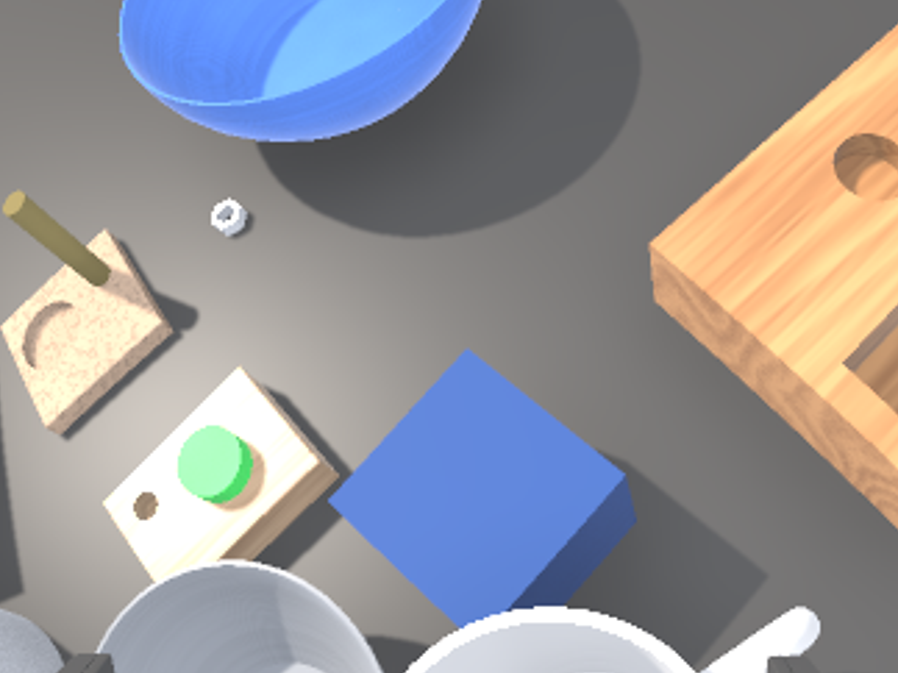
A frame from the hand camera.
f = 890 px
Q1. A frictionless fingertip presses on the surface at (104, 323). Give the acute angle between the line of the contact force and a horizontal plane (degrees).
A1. Approximately 90°.

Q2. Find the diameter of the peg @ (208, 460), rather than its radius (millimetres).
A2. Approximately 26 millimeters.

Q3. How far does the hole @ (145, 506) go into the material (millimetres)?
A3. Approximately 9 millimeters.

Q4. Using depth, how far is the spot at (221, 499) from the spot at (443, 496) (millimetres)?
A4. Approximately 98 millimeters.

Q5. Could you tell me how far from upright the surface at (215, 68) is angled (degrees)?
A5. Approximately 38°.

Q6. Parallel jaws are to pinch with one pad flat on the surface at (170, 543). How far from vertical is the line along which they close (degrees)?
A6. Approximately 0°.

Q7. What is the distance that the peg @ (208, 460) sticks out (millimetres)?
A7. Approximately 9 millimeters.

